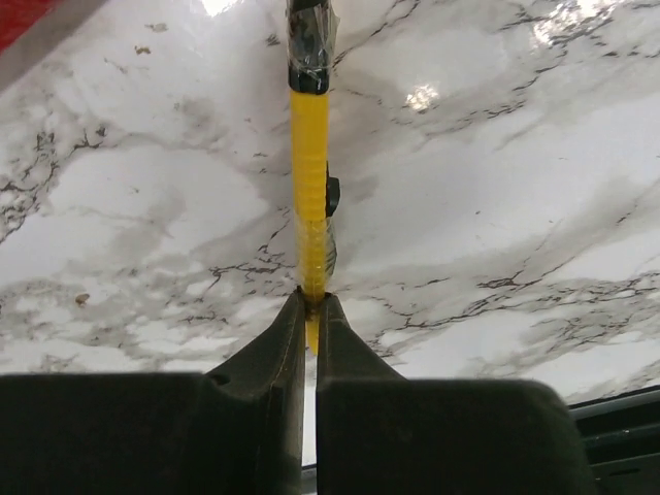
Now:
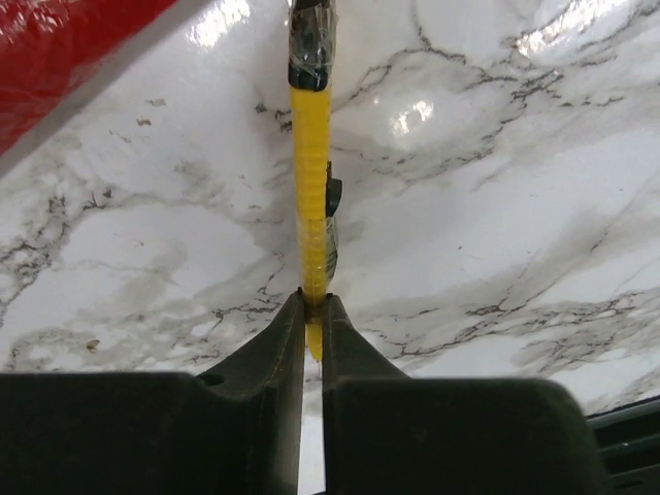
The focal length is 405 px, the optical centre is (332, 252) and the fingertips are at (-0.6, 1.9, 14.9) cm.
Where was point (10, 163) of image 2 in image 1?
out of view
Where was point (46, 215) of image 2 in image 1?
[34, 152]
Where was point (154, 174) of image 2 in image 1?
[152, 112]
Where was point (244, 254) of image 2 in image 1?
[247, 207]
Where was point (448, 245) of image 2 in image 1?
[464, 210]
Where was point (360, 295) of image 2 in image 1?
[367, 259]
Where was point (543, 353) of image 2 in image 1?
[554, 332]
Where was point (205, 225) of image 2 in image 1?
[206, 173]
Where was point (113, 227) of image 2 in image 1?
[107, 170]
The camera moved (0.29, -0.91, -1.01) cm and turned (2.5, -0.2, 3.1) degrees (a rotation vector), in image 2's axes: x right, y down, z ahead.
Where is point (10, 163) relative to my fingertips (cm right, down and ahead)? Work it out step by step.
Match in image 1: out of view, so can't triangulate
Depth by eye ≈ 14.0 cm
Right of the camera ≈ -11.3 cm
Down from the camera ≈ -3.1 cm
From the fingertips = (right, down, depth) - fingertips = (-11.3, -3.1, 14.0) - (-0.6, 1.9, 14.9) = (-10.7, -5.0, -0.9) cm
If I closed now, would that point be between the fingertips? no
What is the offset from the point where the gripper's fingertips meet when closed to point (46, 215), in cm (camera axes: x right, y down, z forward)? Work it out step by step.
Match in image 1: (34, 152)
Lens distortion: small
Corrected for the turn = (34, 152) rotated by (-2.5, 0.2, -3.1) degrees = (34, 187)
Shift in y = 187 - 215 = -28 px
Pixels from centre = 187 - 252 = -65 px
Depth = (focal length × move down - pixels from centre × move ahead) / shift = (405 × (-0.91) - (-65) × (-1.01)) / (-28) = (-368.55 - 65.65) / (-28) = -434.2 / (-28) = 15.5 cm
Right of the camera ≈ -11.1 cm
Down from the camera ≈ -1.5 cm
From the fingertips = (right, down, depth) - fingertips = (-11.1, -1.5, 15.5) - (-0.6, 1.9, 14.9) = (-10.5, -3.4, 0.6) cm
If I closed now, would that point be between the fingertips? no
